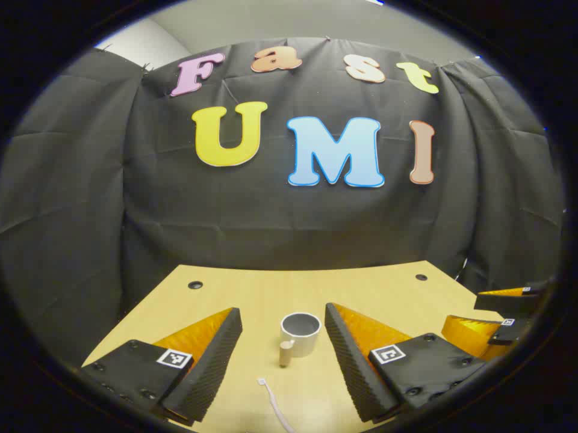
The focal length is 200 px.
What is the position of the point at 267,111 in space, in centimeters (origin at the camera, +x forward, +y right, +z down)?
(73.0, -8.6, -53.6)

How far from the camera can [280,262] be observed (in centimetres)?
79.1

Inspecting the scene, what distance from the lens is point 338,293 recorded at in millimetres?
579

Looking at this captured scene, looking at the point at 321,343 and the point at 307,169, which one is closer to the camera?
the point at 321,343

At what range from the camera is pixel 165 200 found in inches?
29.90

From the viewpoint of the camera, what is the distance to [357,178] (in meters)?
0.738

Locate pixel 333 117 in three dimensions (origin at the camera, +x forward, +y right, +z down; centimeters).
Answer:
(70.2, 19.8, -48.2)

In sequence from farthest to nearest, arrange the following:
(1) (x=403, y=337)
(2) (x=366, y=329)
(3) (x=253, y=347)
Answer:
(3) (x=253, y=347) > (2) (x=366, y=329) > (1) (x=403, y=337)

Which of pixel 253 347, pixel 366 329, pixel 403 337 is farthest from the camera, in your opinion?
pixel 253 347

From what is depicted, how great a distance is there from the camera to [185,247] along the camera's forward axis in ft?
2.580

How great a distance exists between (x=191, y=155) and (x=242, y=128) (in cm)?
27.6

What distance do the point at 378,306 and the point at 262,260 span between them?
514mm

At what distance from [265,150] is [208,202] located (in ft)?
1.167

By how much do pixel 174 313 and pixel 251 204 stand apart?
1.815ft

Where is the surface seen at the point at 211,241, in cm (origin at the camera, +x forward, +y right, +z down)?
(79.2, -34.6, 12.7)

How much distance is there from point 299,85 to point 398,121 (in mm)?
491

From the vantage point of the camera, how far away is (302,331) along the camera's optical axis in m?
0.370

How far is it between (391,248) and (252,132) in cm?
85.4

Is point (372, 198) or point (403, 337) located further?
point (372, 198)

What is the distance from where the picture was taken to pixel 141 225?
2.475 ft

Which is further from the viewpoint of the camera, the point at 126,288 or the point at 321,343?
the point at 126,288

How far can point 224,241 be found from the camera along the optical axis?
792 millimetres

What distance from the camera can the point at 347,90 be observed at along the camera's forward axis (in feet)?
2.158
